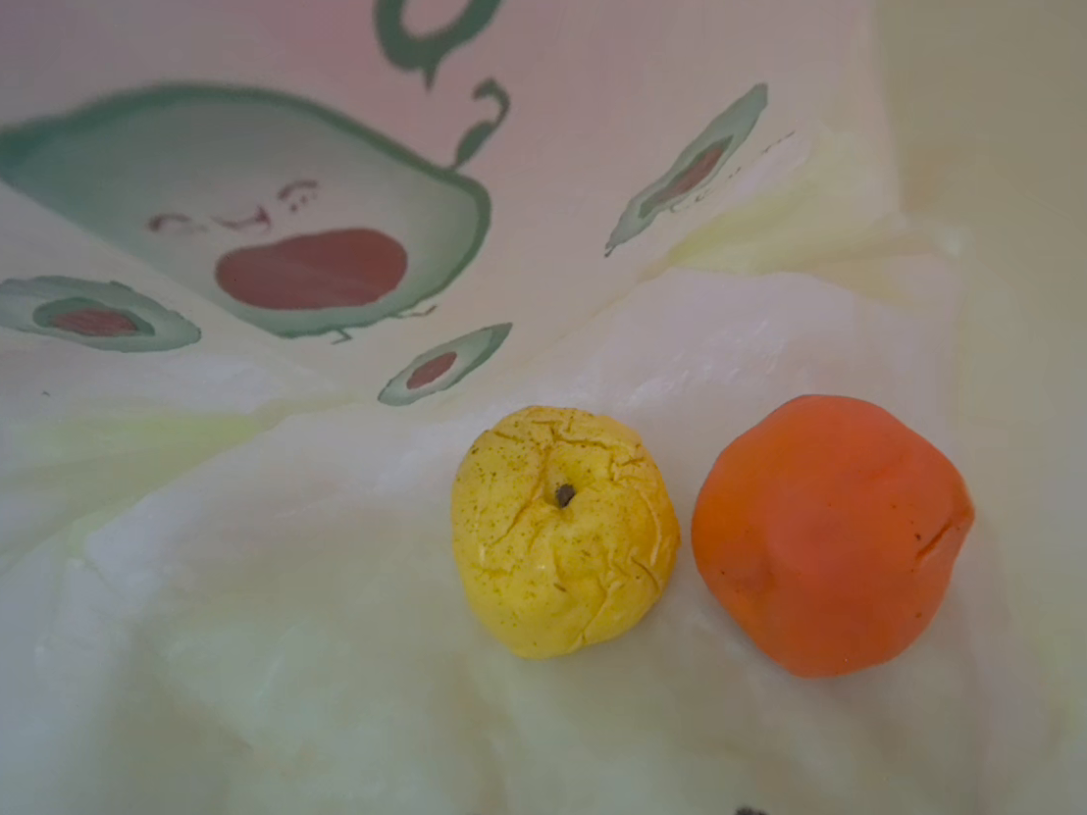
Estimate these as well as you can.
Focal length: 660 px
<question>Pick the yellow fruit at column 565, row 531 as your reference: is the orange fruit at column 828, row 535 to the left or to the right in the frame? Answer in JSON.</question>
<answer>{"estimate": "right"}</answer>
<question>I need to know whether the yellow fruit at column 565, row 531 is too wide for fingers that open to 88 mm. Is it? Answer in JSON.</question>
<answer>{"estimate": false}</answer>
